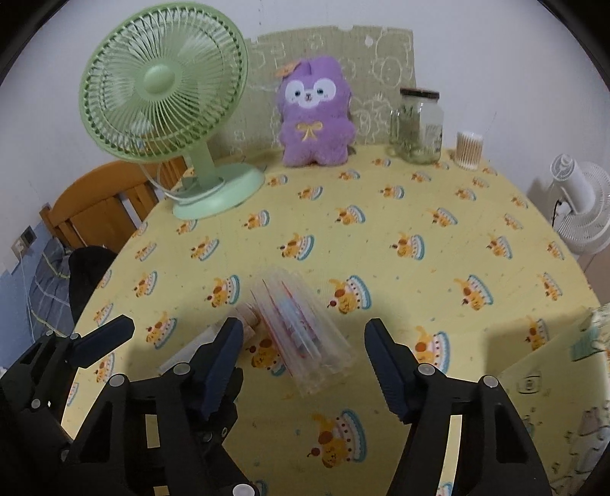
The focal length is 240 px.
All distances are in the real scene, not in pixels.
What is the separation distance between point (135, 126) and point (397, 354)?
31.2 centimetres

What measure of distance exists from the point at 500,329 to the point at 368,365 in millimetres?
122

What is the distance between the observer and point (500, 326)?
5.56 inches

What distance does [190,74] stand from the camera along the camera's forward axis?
0.17 meters

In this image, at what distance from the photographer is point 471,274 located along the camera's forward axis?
0.18 m

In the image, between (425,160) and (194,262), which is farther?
(425,160)

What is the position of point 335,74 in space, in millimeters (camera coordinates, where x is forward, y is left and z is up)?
(318, -58, 337)

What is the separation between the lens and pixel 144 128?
188 millimetres

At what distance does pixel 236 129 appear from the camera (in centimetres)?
45.6

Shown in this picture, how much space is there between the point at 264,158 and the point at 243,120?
109mm

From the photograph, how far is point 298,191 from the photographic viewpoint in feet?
1.11

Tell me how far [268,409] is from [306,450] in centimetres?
3.9

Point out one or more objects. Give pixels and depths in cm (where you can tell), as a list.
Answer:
- cotton-swab tub (470, 148): 31.9 cm
- green desk fan (167, 94): 17.3 cm
- purple plush bunny (316, 113): 33.6 cm
- glass jar (419, 126)

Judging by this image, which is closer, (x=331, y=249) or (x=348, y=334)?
(x=348, y=334)

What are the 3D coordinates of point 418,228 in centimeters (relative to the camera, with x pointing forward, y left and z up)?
(24.2, -13.0, 3.9)

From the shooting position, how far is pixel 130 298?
22.9cm

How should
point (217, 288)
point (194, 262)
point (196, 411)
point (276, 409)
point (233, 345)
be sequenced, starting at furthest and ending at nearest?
point (194, 262)
point (217, 288)
point (276, 409)
point (233, 345)
point (196, 411)

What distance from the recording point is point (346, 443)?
113mm
